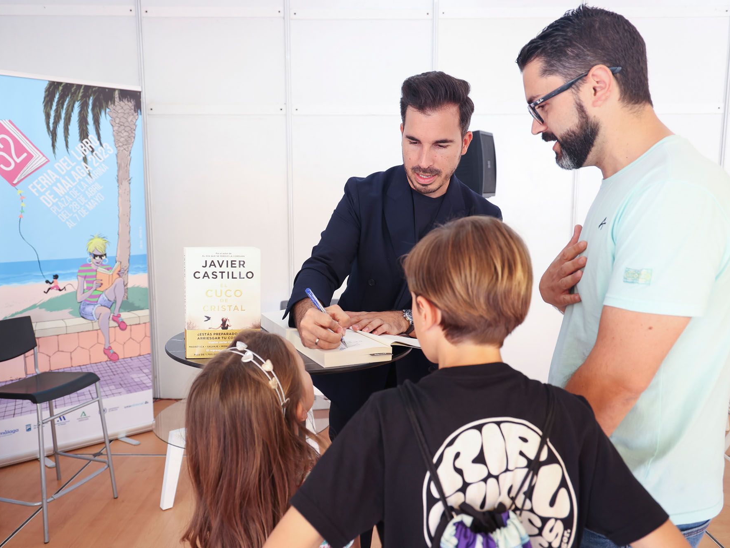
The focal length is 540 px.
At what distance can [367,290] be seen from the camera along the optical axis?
75.3 inches

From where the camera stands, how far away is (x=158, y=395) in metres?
4.48

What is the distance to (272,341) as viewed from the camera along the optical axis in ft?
4.03

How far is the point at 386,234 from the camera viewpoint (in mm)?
1887

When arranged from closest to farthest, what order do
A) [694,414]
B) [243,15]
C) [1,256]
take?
1. [694,414]
2. [1,256]
3. [243,15]

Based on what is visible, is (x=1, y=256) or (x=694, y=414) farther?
(x=1, y=256)

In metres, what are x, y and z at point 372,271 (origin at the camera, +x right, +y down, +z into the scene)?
(0.03, -0.01, 1.89)

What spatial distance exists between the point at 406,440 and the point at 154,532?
7.78ft

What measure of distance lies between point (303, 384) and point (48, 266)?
2817 millimetres

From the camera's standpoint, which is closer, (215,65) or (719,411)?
(719,411)

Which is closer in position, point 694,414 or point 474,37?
point 694,414

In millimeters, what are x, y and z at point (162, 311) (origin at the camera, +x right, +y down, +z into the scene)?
(-1648, 305, 4363)

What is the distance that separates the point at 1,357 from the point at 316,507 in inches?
115

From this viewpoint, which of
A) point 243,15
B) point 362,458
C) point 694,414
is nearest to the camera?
point 362,458

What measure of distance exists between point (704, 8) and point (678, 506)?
14.8 ft

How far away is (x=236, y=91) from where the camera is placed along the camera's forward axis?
4.20m

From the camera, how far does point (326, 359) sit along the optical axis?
4.63ft

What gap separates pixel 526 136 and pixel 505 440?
3925 mm

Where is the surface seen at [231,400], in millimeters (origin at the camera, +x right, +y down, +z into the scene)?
(-278, 263, 1112)

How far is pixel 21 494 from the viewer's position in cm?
296

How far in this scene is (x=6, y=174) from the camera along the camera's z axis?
3.19 metres

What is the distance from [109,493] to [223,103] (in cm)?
284

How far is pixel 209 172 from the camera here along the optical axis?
14.0 feet
